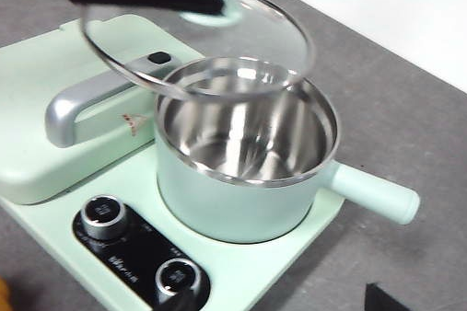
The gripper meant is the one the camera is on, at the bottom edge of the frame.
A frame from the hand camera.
Operator question: how far should I jog the arm left/right and up/down to center on the lid, in cm? Round it. Count right and up as positive. Answer: -3, +8
How far must the jaws travel forward to reach the level of the lid, in cm? Round it. Answer: 20
